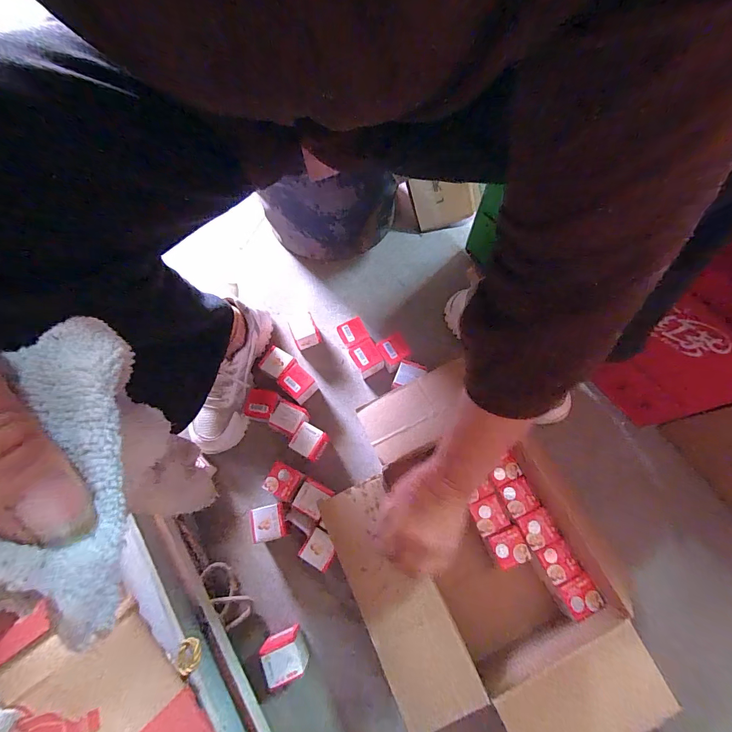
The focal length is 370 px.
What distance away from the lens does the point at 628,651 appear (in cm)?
39.3

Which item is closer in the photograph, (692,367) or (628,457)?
(692,367)

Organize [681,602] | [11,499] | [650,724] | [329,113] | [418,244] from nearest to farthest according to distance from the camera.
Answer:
[11,499], [329,113], [650,724], [681,602], [418,244]

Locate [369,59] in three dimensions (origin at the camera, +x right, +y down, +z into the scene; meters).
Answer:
(0.003, -0.262, 0.314)

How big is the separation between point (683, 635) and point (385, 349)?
531 mm

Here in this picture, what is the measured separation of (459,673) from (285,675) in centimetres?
20.6

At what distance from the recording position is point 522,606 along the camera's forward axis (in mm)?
482

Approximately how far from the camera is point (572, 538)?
461mm

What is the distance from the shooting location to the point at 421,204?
0.666 metres

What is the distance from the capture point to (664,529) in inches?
19.89

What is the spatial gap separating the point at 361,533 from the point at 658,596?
39.6 centimetres

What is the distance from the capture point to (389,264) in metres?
0.674

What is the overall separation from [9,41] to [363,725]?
2.341 ft

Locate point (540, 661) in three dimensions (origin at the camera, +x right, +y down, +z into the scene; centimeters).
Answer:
(18.8, 31.9, 39.5)

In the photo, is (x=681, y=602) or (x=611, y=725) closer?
(x=611, y=725)

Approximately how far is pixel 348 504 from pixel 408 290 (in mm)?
379

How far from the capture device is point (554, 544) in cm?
46.2

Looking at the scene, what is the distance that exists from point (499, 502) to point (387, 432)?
176mm

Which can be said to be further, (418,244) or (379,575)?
(418,244)

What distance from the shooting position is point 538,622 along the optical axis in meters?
0.472

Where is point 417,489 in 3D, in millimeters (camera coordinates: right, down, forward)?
(51, 122, 363)

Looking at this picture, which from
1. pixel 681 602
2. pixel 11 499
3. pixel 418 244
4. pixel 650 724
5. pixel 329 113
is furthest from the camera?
pixel 418 244

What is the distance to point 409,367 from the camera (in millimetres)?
552
